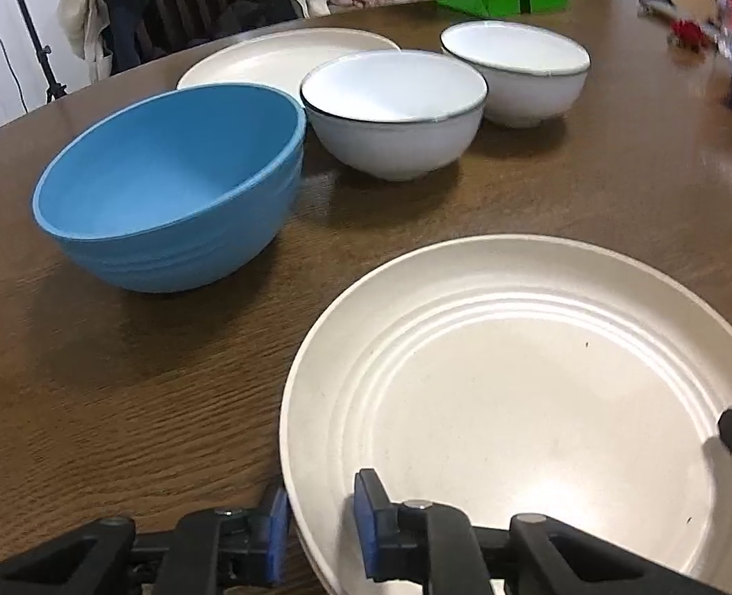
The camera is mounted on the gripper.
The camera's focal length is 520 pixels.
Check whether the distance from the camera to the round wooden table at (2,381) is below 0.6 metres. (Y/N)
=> Y
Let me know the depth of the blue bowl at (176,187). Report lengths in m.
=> The blue bowl at (176,187) lies at roughly 0.309 metres from the camera.
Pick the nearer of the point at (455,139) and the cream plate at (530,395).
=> Between the point at (455,139) and the cream plate at (530,395), the one more in the foreground is the cream plate at (530,395).
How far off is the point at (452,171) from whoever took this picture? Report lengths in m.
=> The depth of the point at (452,171) is 0.336 metres.
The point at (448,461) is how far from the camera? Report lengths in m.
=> The camera sees the point at (448,461) at a depth of 0.179 metres.
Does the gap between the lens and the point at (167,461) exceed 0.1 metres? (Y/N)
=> Y
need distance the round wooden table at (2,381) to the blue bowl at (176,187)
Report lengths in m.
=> A straight line from the round wooden table at (2,381) to the blue bowl at (176,187) would be 0.160 metres long.
